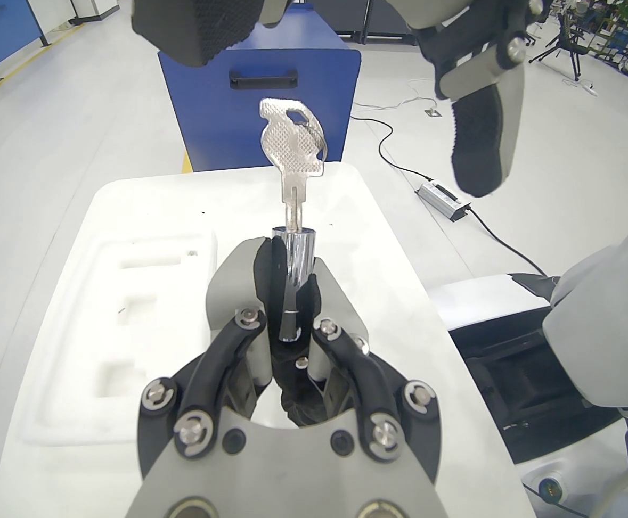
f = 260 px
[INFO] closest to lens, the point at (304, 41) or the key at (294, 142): key at (294, 142)
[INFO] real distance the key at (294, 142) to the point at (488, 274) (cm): 145.5
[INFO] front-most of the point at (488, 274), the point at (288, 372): point at (288, 372)
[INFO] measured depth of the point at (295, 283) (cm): 10.9
